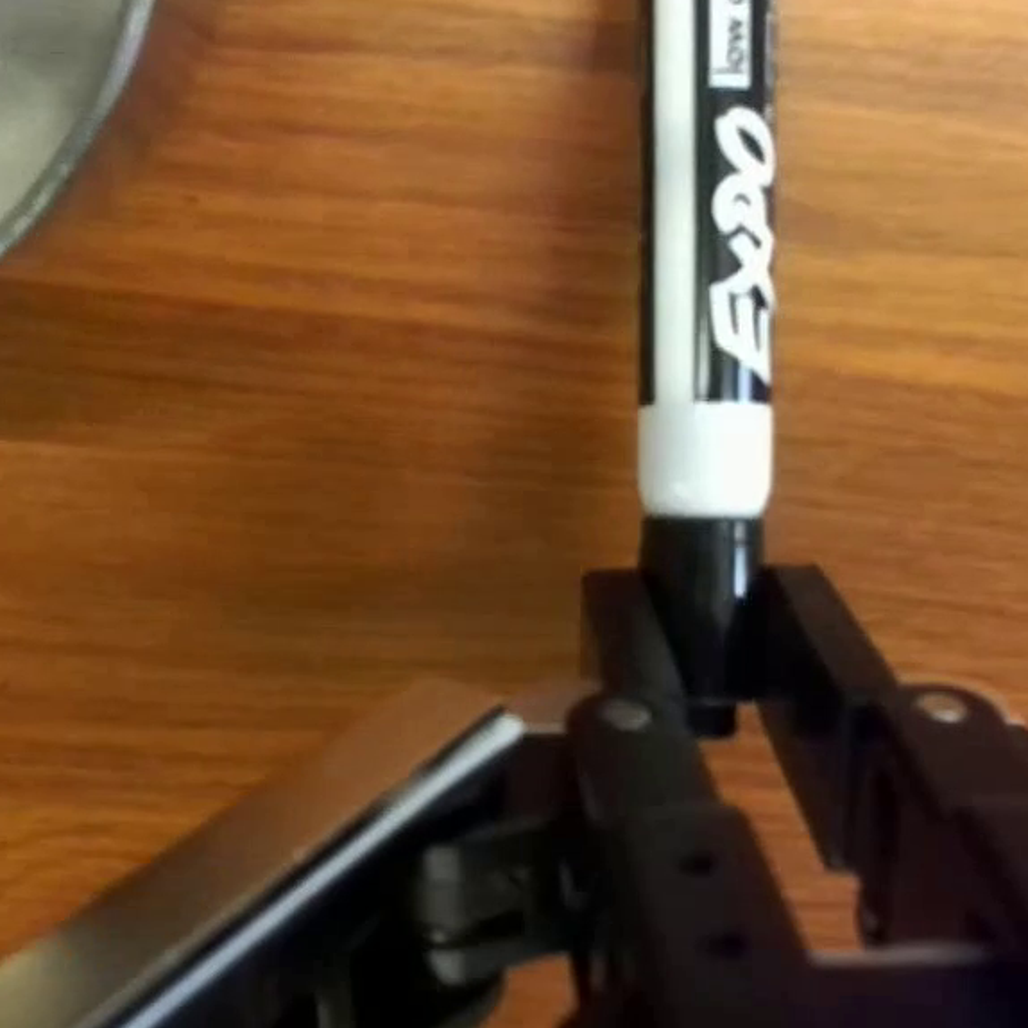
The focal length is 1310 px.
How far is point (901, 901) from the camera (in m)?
0.117
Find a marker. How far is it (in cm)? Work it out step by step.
Pixel: (704, 355)
Opposite edges: (643, 280), (772, 280)
Size in pixels = 772 − 643 = 129 px
Actual size ≈ 1.6 cm
Distance = focal length × actual size / size in pixels = 1310 × 1.6 / 129 = 16.2 cm
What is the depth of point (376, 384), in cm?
20.9
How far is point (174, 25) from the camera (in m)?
0.192
